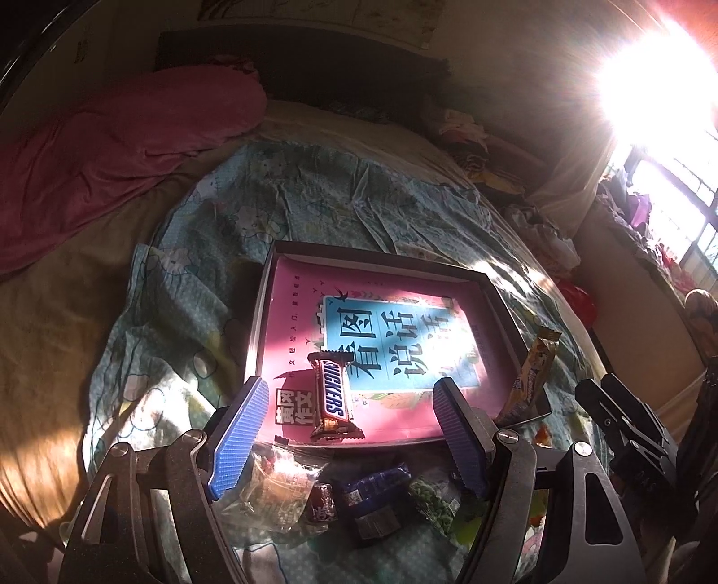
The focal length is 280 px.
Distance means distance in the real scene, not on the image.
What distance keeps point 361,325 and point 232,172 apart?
406mm

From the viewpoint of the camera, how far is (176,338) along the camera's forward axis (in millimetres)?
214

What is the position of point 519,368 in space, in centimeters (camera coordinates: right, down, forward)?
(20.3, 7.4, 28.9)

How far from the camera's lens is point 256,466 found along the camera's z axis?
143 mm

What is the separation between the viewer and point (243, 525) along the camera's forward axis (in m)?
0.13

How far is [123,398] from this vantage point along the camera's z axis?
0.531 feet

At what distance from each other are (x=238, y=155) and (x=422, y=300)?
1.540 ft

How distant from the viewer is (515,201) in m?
1.45

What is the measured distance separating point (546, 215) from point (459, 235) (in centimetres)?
135.0

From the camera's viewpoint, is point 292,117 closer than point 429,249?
No

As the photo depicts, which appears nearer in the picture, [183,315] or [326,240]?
[183,315]

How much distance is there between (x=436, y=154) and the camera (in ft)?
3.60

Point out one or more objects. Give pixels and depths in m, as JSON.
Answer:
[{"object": "green pea packet", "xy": [433, 499], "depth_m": 0.154}]

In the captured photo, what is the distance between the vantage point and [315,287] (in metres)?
0.31

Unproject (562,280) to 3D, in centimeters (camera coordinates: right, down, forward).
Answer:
(116.1, -15.4, 122.0)

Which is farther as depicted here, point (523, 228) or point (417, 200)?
point (523, 228)

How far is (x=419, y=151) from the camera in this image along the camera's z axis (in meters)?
1.03

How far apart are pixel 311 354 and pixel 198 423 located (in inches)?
4.39
